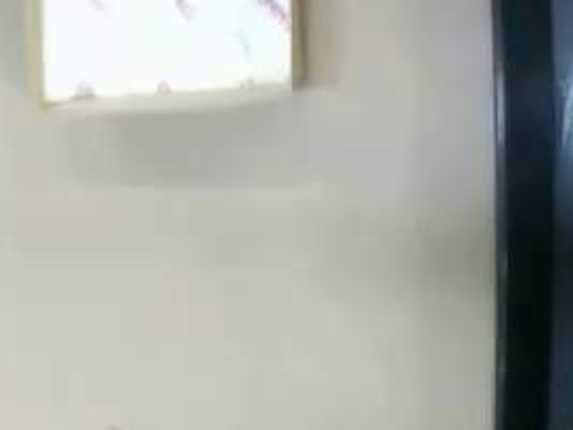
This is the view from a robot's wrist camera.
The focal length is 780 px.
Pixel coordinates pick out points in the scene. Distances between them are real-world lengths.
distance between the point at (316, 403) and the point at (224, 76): 0.15 meters
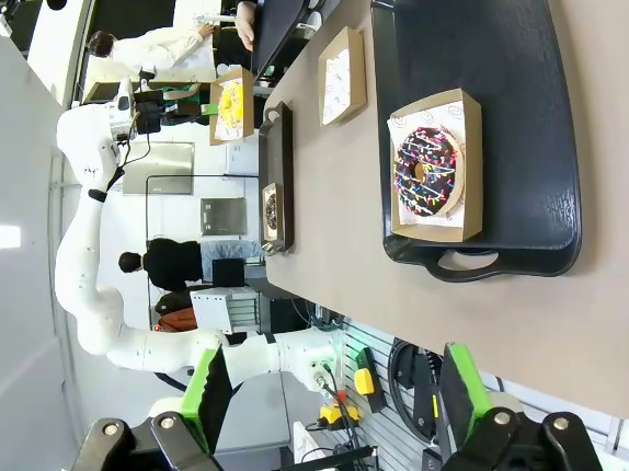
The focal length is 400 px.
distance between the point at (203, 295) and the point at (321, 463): 1.61 meters
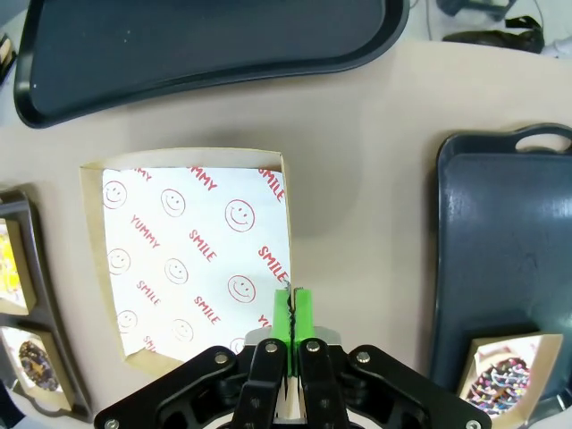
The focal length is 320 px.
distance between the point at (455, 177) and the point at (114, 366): 0.49 meters
